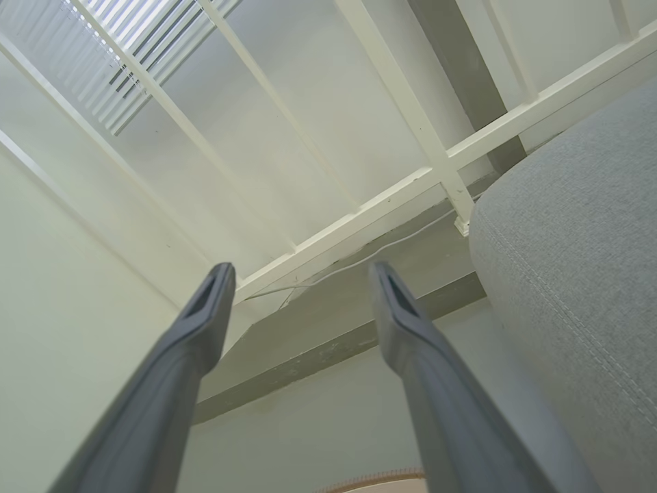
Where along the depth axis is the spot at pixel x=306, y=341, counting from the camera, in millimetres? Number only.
843

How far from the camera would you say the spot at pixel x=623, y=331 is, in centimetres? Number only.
22.0

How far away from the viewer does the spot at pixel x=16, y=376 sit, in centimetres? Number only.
72.7

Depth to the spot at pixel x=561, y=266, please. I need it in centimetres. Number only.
28.3

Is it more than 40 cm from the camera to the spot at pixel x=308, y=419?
yep

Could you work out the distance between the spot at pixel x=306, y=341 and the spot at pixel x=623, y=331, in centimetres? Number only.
69.3

